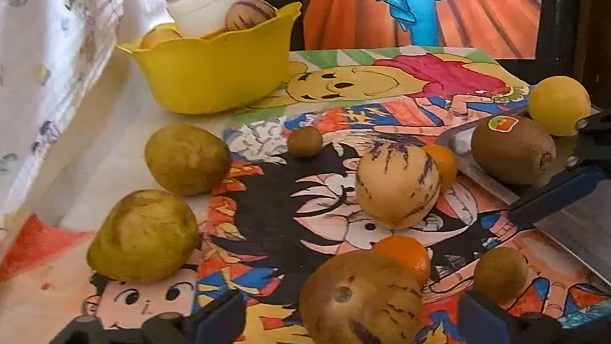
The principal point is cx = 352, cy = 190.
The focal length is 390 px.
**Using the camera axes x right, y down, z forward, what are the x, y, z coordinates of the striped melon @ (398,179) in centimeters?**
(2.6, -1.2, 21.1)

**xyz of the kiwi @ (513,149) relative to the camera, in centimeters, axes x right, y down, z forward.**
(11.0, -3.5, 24.2)

